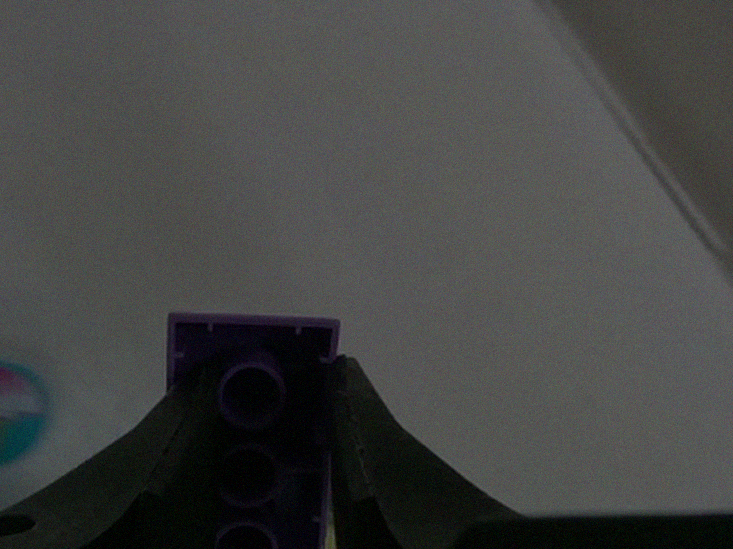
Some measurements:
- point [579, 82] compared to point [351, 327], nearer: Point [351, 327]
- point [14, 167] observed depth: 13 inches
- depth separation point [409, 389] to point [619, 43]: 6 inches
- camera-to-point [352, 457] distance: 4 inches
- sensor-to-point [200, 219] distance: 14 inches
